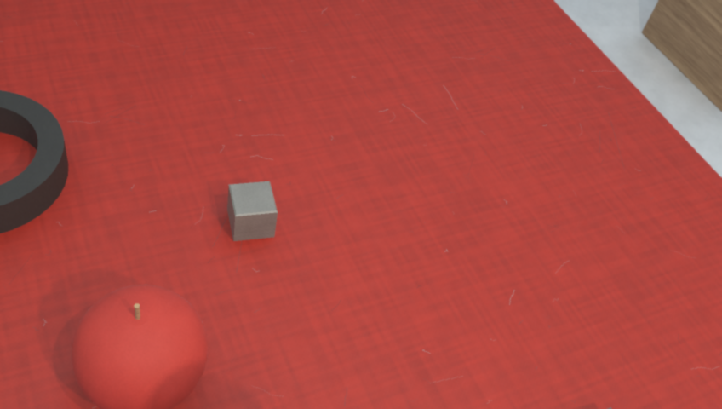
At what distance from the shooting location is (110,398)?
36.5 cm

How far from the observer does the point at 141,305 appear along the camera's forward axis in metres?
0.38

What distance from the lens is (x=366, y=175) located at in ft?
1.79

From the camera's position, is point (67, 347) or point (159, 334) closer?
point (159, 334)

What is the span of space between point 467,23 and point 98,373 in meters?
0.46

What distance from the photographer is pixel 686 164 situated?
0.61 metres

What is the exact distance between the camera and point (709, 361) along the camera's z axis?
0.49m

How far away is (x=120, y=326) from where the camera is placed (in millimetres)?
366

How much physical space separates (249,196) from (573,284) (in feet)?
0.73

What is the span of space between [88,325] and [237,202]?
0.13m

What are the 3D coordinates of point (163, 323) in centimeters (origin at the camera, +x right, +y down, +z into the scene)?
(-9.6, 5.8, 37.2)

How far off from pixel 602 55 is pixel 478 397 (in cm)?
38.1

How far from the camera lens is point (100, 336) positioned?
0.36 metres

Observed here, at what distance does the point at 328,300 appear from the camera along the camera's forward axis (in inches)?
18.49

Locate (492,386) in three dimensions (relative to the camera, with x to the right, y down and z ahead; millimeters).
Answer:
(77, 107, 449)

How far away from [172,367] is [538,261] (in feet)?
0.86

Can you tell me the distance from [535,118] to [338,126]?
165 mm

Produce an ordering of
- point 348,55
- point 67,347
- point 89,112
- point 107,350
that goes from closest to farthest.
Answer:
point 107,350, point 67,347, point 89,112, point 348,55

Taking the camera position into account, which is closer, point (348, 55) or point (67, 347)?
point (67, 347)

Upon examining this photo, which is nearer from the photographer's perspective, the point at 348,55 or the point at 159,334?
the point at 159,334

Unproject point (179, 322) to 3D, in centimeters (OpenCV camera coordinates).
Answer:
(-9.0, 5.8, 37.7)

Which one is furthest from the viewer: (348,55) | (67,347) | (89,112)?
(348,55)

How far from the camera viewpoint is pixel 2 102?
50.0 centimetres
